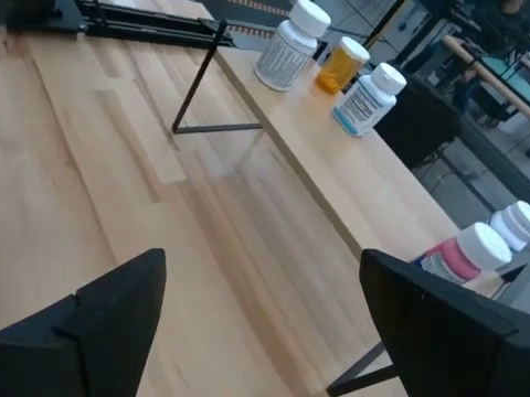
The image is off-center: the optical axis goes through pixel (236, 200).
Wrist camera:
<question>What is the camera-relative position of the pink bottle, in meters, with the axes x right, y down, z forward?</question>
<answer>(0.195, 0.043, 0.287)</answer>
